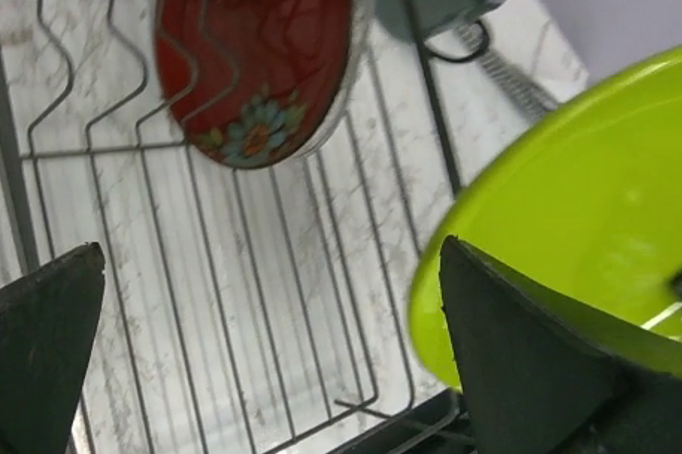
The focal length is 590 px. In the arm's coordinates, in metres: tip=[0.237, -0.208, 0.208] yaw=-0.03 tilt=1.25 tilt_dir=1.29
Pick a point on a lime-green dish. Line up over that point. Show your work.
Lime-green dish: pixel (621, 190)
Going straight down, the gripper lands at: (45, 308)
Gap right in the picture ≈ 0.110 m
Gap up in the picture ≈ 0.026 m
Picture right, in the arm's axes = (cos(yaw), sin(yaw)) = (cos(-0.03), sin(-0.03)) = (1.000, -0.030)
Picture up, in the arm's axes = (-sin(yaw), cos(yaw)) = (0.030, 1.000)
Move = gap right × picture right + gap up × picture up = 0.110 × (1.000, -0.030) + 0.026 × (0.030, 1.000) = (0.111, 0.023) m
New position = tip + move = (0.237, -0.208) + (0.111, 0.023) = (0.348, -0.185) m
Distance to move = √(0.111² + 0.023²) = 0.113 m
Lined up to begin with (within 0.02 m)? 0.113 ≥ 0.02, so no
